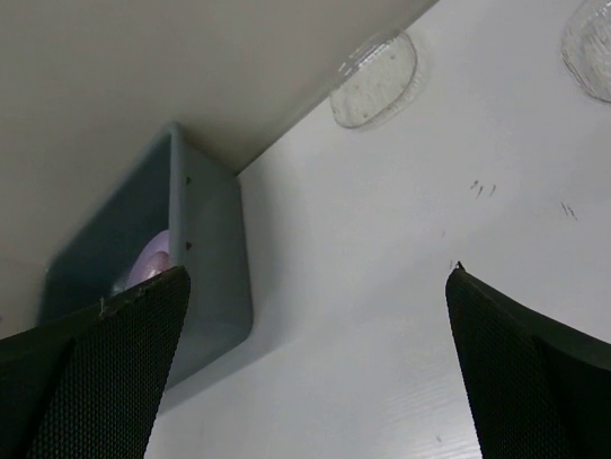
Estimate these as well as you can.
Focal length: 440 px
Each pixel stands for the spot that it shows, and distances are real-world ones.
Question: How far apart, point to point, are the spot at (233, 302) and the spot at (355, 112)?
Answer: 31.4 cm

Question: Work out how far the spot at (450, 56) is from the camera's viewpoint.
Answer: 52.6 cm

Question: Along the viewing direction, how far away is the spot at (233, 302)?
Answer: 61.2 cm

Question: The spot at (311, 293) — depth?
Answer: 56.4 cm

Question: From the camera, how far is the spot at (150, 310)?
Answer: 12.2 cm

Question: How far do you reckon the spot at (311, 293) is from the spot at (450, 56)?
Answer: 34.0 cm

